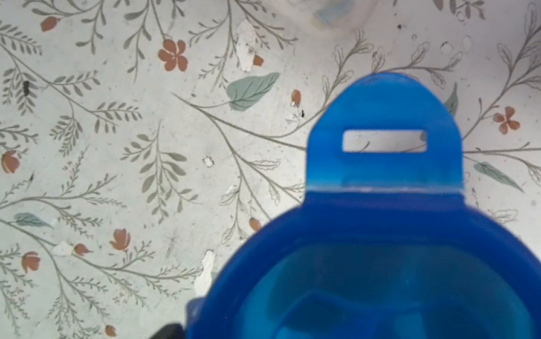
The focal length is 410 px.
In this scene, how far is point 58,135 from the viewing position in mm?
289

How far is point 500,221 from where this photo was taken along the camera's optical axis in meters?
0.20

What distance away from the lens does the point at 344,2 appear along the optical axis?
6.81 inches

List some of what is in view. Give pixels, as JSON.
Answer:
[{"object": "blue lid", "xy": [381, 221]}]

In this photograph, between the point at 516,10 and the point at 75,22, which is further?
the point at 75,22

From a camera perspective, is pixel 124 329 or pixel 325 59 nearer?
pixel 325 59

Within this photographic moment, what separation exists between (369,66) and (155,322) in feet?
0.61

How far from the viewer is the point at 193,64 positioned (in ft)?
0.84

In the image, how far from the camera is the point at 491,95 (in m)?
0.20

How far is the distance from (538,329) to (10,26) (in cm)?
32.2

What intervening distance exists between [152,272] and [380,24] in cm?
19.0

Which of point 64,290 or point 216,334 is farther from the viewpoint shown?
point 64,290

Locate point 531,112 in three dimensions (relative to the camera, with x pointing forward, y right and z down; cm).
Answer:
(19.2, 14.1, -2.8)

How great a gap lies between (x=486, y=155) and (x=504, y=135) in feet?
0.05

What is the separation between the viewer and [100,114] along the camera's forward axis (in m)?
0.28

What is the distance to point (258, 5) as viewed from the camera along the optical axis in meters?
0.24

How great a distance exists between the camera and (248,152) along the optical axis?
250 millimetres

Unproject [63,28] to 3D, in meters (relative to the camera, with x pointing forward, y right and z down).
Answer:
(0.283, -0.119, -0.082)
